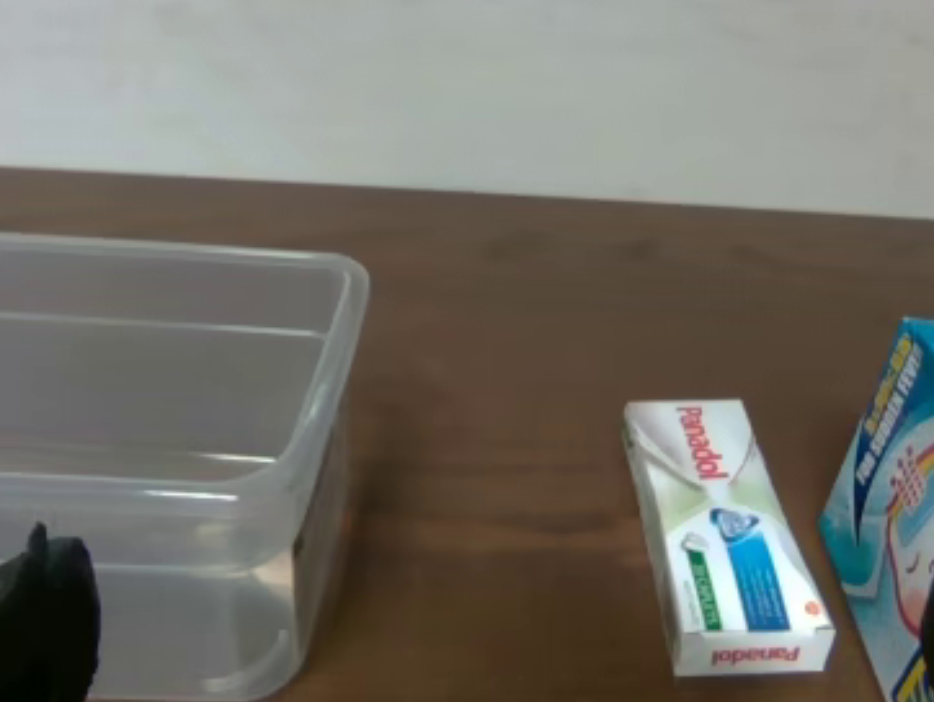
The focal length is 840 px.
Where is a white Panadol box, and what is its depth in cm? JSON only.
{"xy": [749, 620], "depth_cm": 27.1}
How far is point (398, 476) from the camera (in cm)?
35.6
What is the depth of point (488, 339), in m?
0.449
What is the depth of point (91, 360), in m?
0.333
